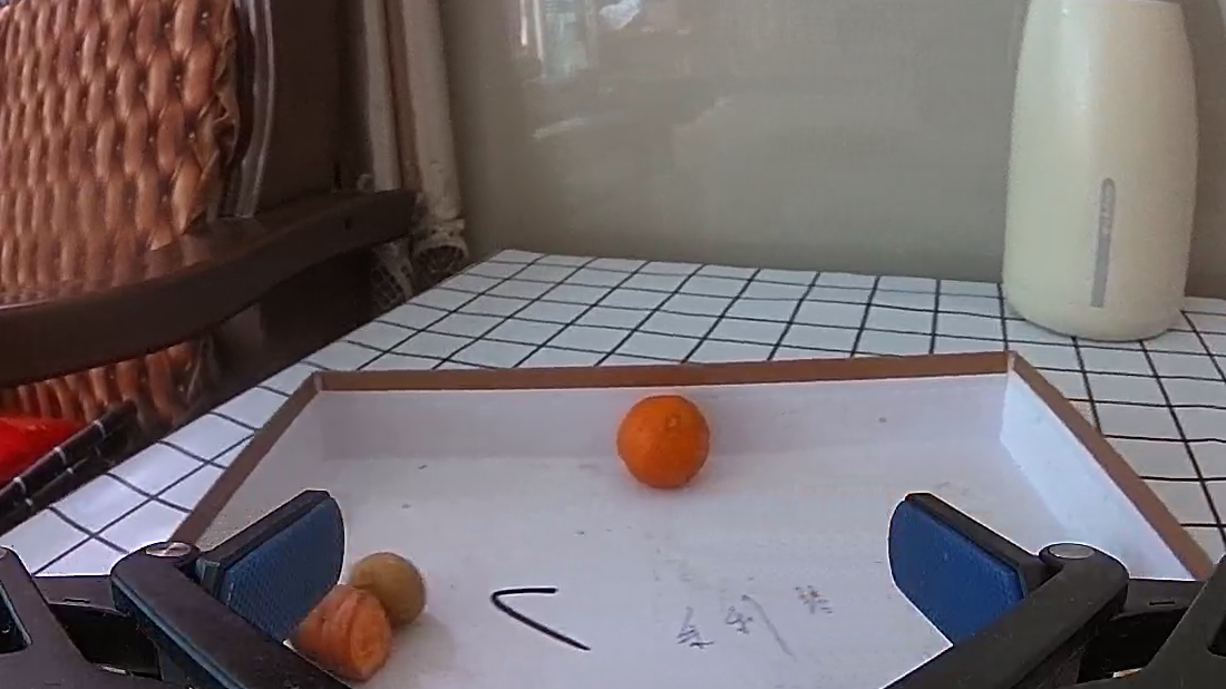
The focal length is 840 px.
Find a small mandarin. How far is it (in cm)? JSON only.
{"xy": [665, 436], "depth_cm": 33.8}
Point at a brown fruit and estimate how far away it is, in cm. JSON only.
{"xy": [387, 578], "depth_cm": 26.3}
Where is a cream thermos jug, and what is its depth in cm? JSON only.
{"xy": [1099, 210], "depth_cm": 44.0}
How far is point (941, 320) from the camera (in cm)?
52.2
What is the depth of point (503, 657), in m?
0.255
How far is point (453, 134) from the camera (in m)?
0.756
